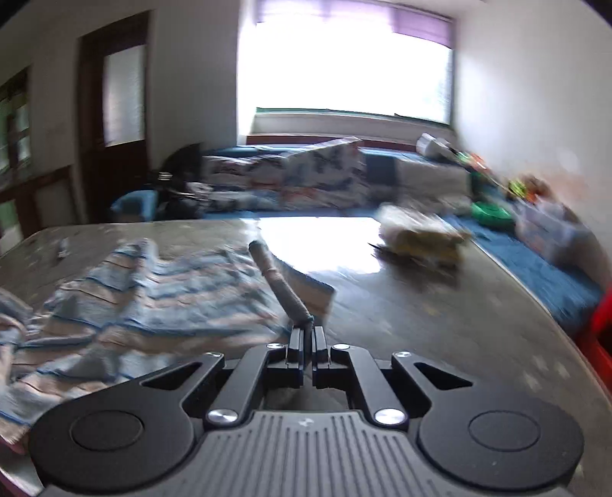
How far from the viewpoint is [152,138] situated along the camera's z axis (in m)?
1.893

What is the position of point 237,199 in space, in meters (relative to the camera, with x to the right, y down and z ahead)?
(-0.426, -0.404, 1.704)

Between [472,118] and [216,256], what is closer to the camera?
[216,256]

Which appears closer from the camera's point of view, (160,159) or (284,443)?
(284,443)

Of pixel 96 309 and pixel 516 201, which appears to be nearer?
pixel 96 309

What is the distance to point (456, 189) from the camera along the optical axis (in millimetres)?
1816

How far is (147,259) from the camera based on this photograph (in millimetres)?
376

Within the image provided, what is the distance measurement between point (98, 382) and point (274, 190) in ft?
5.706

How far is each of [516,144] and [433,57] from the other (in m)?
1.423

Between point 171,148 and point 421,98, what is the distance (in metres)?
2.436

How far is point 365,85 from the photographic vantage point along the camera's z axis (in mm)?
2368

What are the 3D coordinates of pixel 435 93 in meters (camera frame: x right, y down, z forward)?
(1.356, -1.792, 2.352)

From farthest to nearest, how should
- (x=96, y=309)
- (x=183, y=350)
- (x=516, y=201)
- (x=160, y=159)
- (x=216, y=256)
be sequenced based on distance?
(x=160, y=159) → (x=516, y=201) → (x=216, y=256) → (x=96, y=309) → (x=183, y=350)

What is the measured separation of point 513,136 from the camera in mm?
1565

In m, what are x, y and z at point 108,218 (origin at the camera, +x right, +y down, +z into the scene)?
(-1.918, -0.445, 2.253)

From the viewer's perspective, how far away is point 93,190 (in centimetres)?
213.9

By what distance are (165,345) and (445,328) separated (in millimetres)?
304

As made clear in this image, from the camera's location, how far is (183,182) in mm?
1545

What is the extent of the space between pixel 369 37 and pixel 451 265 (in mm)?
2838

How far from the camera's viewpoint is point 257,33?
2.092m

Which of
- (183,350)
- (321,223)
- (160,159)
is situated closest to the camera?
(183,350)

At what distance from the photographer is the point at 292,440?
50 millimetres

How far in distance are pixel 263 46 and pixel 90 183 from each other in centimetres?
215.5
